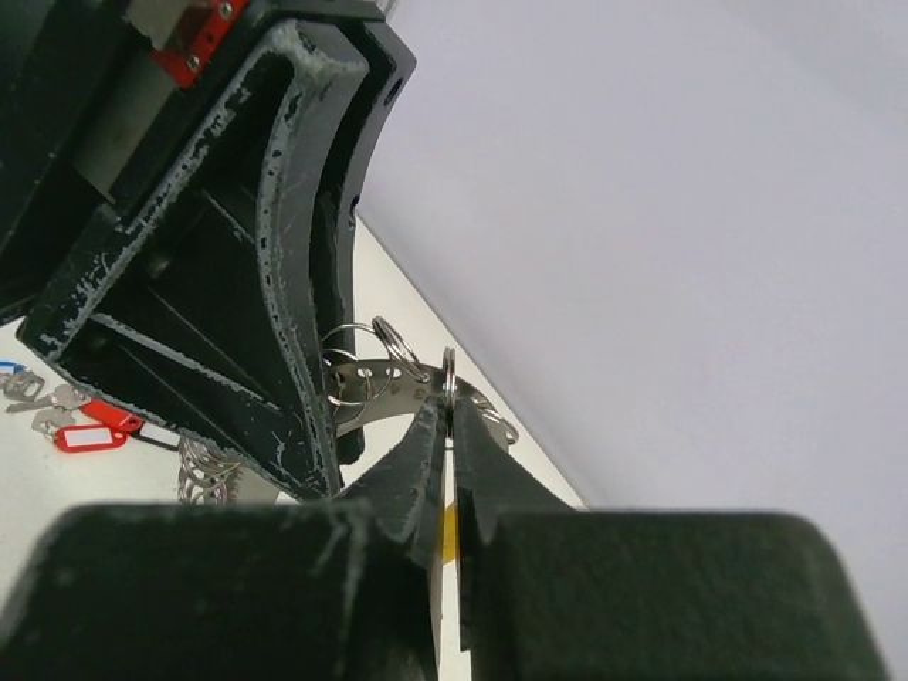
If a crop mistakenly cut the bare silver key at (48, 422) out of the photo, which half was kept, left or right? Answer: right
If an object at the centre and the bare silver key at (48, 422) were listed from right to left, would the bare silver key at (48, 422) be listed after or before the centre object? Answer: after
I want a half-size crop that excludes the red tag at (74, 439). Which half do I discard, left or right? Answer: left
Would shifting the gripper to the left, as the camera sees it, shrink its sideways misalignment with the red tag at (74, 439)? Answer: yes
